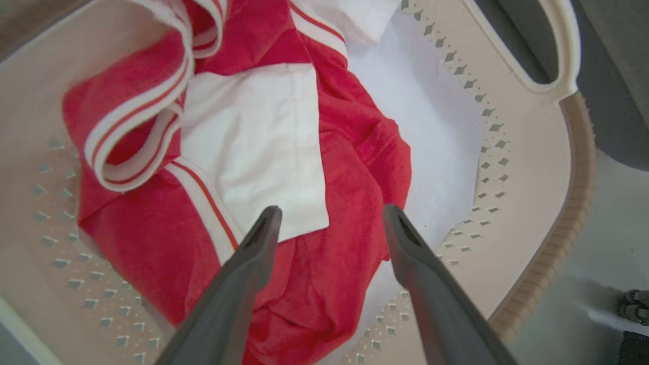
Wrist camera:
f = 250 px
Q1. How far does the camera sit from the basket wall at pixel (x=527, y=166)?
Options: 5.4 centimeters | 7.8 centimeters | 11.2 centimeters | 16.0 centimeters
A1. 16.0 centimeters

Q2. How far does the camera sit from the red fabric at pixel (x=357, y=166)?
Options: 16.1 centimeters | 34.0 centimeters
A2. 16.1 centimeters

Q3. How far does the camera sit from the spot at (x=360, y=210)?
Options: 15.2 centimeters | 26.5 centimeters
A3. 15.2 centimeters

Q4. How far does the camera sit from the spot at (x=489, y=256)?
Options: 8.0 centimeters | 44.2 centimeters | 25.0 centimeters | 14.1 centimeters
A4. 14.1 centimeters

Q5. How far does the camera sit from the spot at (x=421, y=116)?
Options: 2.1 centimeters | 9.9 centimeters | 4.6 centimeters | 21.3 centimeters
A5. 21.3 centimeters

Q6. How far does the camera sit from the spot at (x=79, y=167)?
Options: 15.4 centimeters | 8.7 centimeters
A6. 15.4 centimeters

